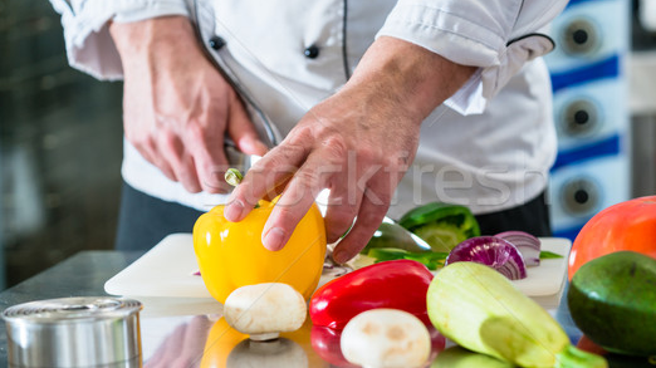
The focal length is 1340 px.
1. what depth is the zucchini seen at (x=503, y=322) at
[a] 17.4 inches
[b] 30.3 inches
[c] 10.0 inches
[b]
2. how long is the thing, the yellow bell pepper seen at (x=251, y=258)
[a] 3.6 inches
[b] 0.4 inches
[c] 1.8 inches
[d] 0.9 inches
[a]
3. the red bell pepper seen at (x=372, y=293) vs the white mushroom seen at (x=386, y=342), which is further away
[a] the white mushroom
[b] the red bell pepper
[b]
